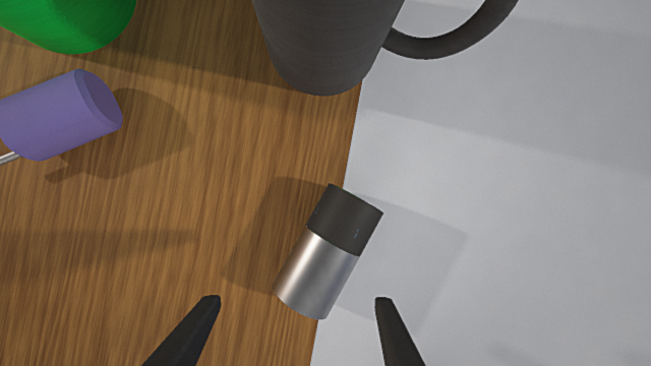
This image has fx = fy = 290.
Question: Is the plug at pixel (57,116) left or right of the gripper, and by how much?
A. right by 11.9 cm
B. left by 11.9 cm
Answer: B

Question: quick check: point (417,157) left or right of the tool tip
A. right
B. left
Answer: A

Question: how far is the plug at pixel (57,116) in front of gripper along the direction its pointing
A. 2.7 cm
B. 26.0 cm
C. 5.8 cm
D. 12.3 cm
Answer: C

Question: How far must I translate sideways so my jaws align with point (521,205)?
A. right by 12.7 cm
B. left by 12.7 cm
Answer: A

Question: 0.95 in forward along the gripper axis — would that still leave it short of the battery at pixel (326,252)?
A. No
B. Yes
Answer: B

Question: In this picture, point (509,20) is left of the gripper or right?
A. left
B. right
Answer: B

